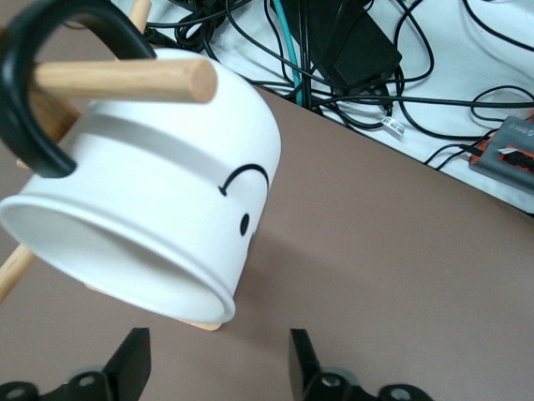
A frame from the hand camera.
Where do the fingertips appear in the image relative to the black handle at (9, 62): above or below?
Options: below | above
below
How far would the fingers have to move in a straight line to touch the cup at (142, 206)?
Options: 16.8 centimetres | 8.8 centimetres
8.8 centimetres
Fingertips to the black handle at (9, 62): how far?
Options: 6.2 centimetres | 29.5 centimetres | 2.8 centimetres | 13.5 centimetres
13.5 centimetres
